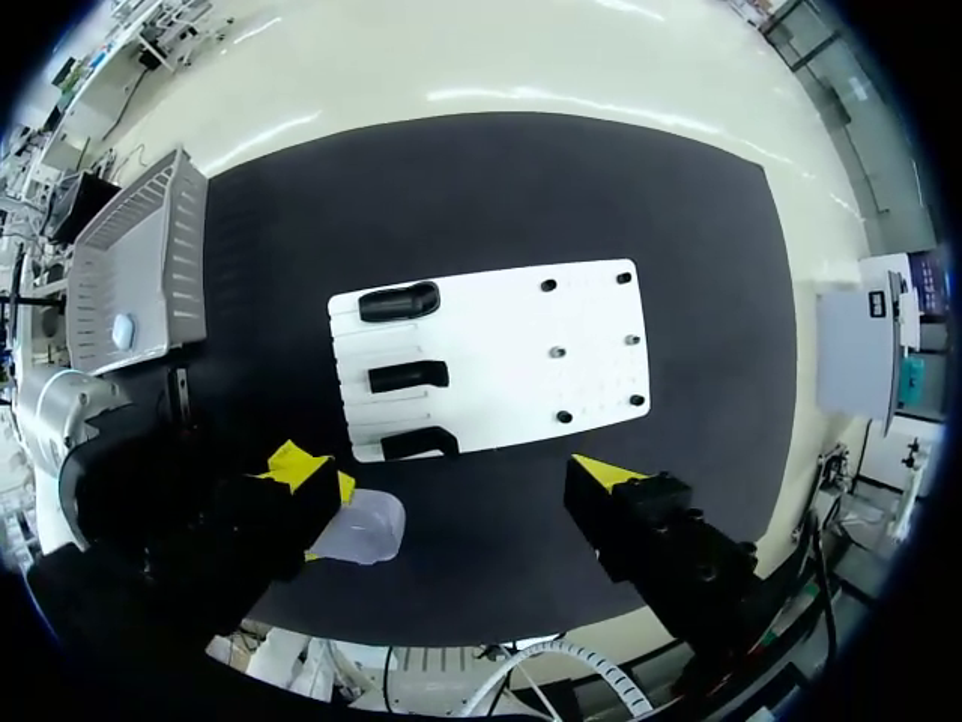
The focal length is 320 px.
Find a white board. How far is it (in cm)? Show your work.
Position in the image: (496, 330)
Endpoints: (480, 274), (502, 446)
Apparent size = √((502 - 480)² + (446 - 274)²) = 173 px
Physical size ≈ 15.4 cm
Depth = focal length × physical size / apparent size = 320 × 15.4 / 173 = 28.5 cm
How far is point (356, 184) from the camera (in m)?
0.271
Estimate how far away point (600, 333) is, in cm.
27.8
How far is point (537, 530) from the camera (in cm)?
28.7
